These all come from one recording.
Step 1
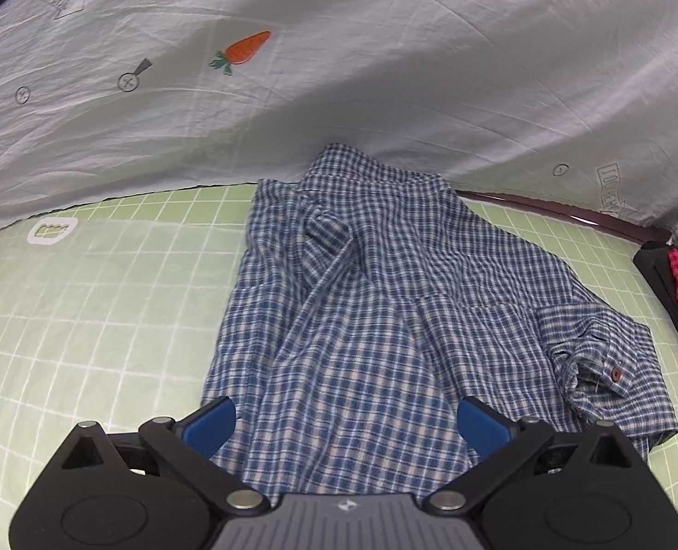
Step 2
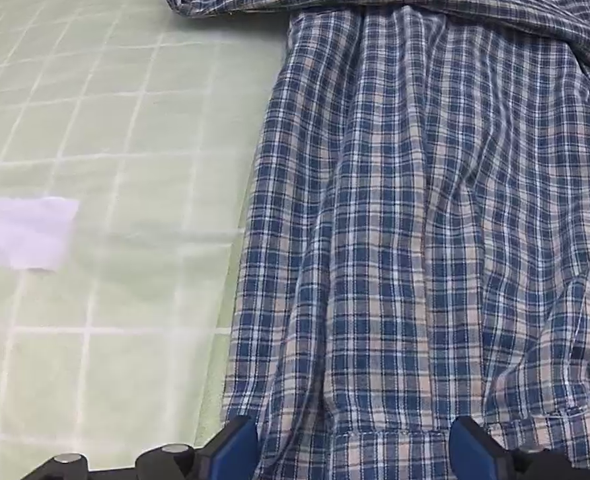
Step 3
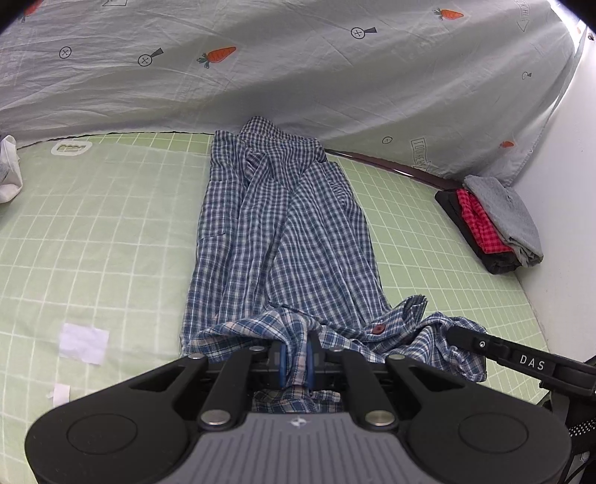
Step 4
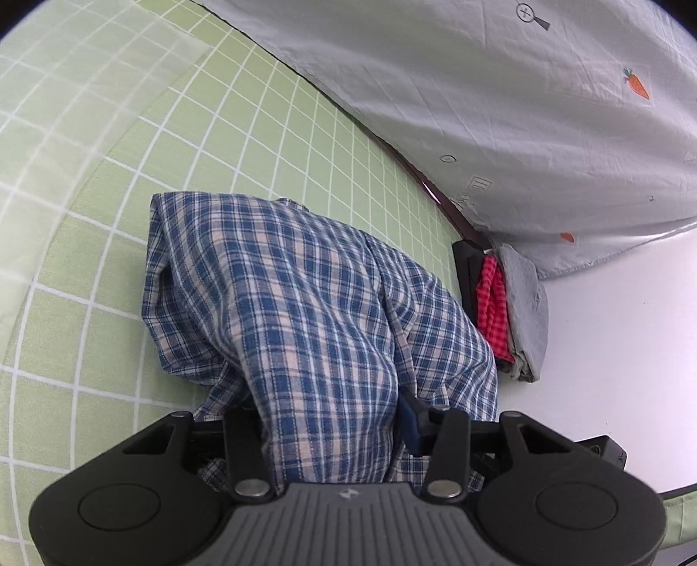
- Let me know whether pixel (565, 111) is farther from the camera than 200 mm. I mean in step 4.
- Yes
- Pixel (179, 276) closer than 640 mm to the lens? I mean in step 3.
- Yes
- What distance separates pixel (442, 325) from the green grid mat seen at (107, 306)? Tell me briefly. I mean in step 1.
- Around 304 mm, point to point.
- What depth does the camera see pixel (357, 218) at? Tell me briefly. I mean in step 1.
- 340 mm from the camera.
